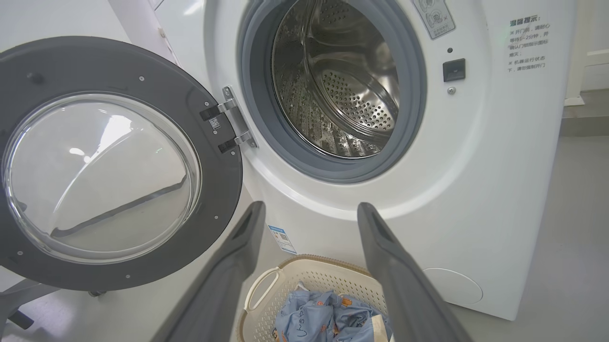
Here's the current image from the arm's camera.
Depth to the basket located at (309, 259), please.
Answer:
50.8 cm
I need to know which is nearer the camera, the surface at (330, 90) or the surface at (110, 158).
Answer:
The surface at (110, 158)
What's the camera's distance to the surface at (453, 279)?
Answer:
38.5 cm
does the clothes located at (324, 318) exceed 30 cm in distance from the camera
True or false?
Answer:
True
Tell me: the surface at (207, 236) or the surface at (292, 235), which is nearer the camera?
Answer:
The surface at (207, 236)
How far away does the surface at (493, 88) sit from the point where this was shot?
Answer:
22.0 cm
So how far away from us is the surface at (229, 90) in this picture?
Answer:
45.3 cm
